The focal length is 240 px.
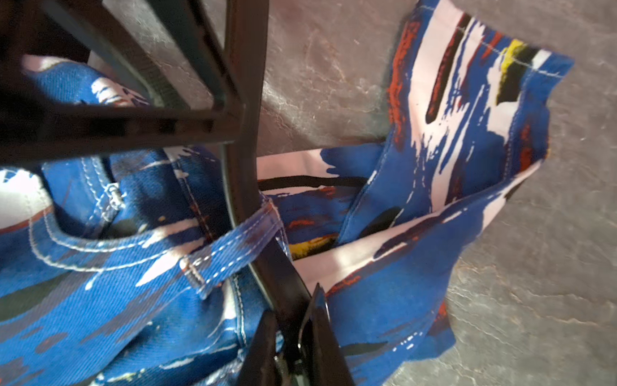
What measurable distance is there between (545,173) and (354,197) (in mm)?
193

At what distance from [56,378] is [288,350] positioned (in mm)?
107

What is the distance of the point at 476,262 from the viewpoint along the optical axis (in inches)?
9.29

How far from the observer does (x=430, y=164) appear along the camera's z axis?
21.8cm

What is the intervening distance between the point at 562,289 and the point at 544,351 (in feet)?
0.189

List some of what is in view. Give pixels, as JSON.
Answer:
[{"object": "belt", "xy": [281, 278]}]

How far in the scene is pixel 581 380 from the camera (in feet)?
0.847

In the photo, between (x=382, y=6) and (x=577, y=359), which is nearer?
(x=382, y=6)

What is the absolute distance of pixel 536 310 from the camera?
0.814ft

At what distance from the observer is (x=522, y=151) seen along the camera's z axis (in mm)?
225

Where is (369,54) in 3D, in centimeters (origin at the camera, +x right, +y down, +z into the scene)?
(5.2, -11.2, 21.3)

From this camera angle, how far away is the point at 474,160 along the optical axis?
224mm

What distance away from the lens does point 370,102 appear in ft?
0.702

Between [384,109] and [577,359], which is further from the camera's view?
[577,359]

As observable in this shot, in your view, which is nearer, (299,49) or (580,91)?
(299,49)

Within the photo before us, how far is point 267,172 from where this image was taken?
0.653 feet

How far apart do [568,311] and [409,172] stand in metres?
0.213

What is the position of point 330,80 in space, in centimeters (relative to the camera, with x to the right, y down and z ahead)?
(1.8, -9.0, 20.8)
